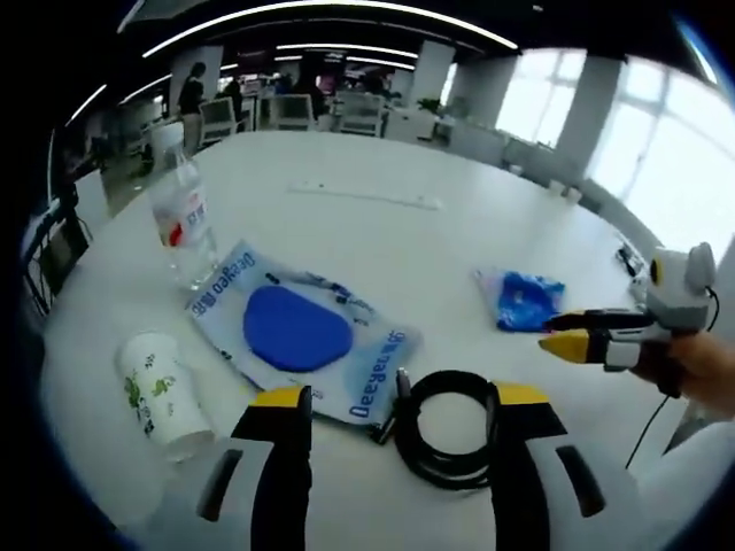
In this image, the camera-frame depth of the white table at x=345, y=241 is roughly 318 mm.
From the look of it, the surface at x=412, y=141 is 2656 mm from the camera.
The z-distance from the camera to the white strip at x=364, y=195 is 429 mm.
